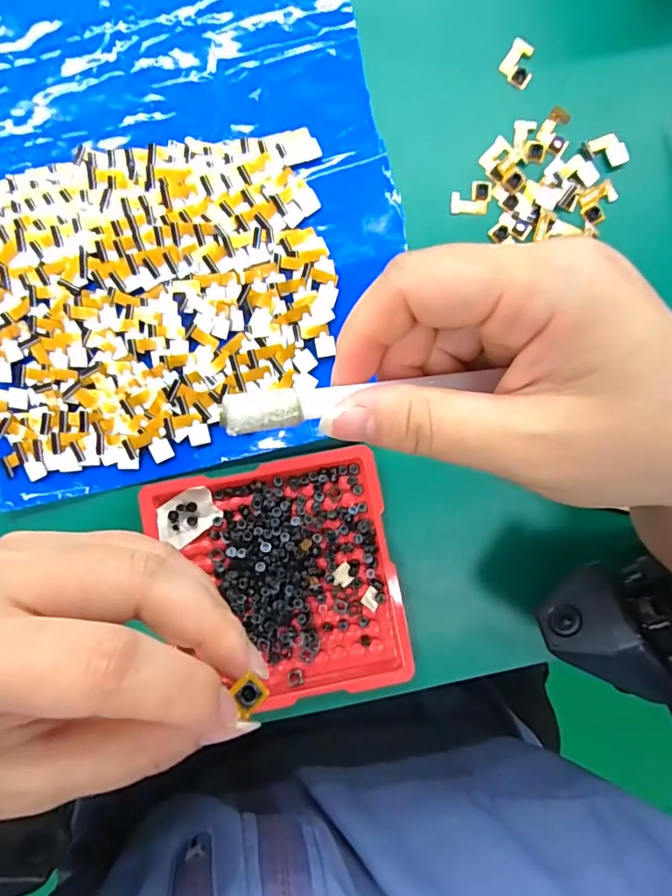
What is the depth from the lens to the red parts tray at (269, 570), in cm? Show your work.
Opposite edges: (245, 472), (291, 706)
Real span across the view ≈ 10.2 cm
Apparent span = √((291 - 245)² + (706 - 472)²) = 238 px
Focal length ≈ 490 px
Distance from the camera = focal length × real span / apparent span = 490 × 10.2 / 238 = 21.0 cm
